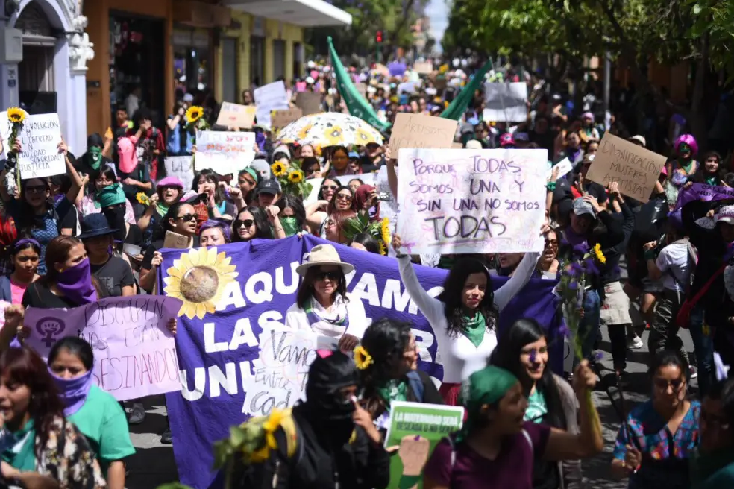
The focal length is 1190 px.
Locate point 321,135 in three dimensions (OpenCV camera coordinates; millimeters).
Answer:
(-519, -1237, 13436)

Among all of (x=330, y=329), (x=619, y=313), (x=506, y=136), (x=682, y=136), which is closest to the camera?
(x=330, y=329)

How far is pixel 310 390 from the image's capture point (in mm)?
4114

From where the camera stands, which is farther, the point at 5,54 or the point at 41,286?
the point at 5,54

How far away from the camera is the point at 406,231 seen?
22.0 ft

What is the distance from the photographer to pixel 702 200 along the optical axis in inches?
339

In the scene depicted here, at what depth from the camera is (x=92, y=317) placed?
648 centimetres

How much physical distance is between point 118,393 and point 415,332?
172cm

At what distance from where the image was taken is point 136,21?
23.1 metres

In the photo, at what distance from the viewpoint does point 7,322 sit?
17.8 ft

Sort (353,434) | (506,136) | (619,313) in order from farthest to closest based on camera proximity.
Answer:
(506,136) → (619,313) → (353,434)

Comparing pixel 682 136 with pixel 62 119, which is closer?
pixel 682 136

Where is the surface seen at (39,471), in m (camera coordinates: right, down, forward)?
(-1.15, 0.80, 4.19)

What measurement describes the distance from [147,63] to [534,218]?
719 inches

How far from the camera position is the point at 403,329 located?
4.77 metres

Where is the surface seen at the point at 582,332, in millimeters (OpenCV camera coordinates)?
(1317, 535, 7234)

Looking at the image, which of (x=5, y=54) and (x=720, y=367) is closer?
(x=720, y=367)

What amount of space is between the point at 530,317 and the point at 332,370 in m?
2.96

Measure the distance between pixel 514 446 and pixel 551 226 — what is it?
442cm

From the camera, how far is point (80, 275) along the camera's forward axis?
21.4 ft

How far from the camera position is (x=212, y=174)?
36.2 feet

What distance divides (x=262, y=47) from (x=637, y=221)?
95.5 feet

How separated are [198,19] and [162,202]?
55.4 ft
